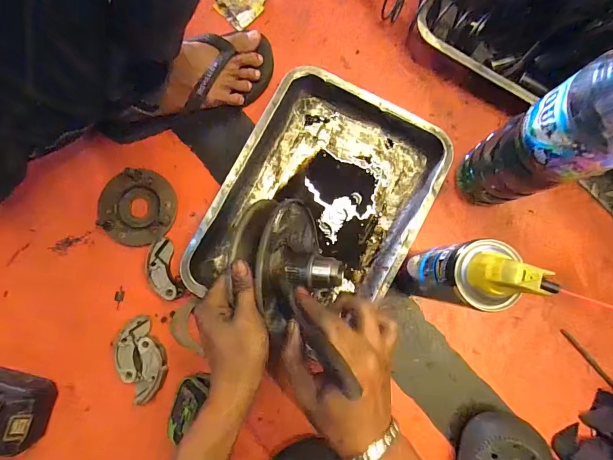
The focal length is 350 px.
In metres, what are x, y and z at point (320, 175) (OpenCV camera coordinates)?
(0.020, -0.079, 0.515)

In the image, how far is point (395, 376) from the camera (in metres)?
0.49

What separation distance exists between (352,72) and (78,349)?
55.7 centimetres

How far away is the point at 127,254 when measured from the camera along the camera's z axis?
0.50m

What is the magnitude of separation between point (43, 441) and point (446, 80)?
741mm

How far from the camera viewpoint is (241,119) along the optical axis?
52.4 centimetres

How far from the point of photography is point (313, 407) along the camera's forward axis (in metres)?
0.28

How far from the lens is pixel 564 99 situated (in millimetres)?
291

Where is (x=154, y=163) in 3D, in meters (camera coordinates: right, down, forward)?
(-0.221, -0.097, 0.514)

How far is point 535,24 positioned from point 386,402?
56.2 centimetres

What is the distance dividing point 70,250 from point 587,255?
2.396 ft

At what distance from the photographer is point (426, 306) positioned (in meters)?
0.49

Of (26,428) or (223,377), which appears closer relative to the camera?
(223,377)

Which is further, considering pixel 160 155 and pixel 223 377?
pixel 160 155

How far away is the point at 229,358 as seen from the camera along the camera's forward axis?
0.31 metres

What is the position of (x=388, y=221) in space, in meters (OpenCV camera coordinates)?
(0.115, -0.012, 0.495)

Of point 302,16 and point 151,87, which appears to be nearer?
point 151,87

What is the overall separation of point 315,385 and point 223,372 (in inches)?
3.30

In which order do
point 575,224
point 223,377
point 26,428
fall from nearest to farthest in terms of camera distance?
1. point 223,377
2. point 26,428
3. point 575,224

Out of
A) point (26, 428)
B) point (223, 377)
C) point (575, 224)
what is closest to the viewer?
point (223, 377)

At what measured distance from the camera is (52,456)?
18.13 inches

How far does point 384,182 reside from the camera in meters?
0.51

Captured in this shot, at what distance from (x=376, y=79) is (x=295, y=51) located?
130 millimetres
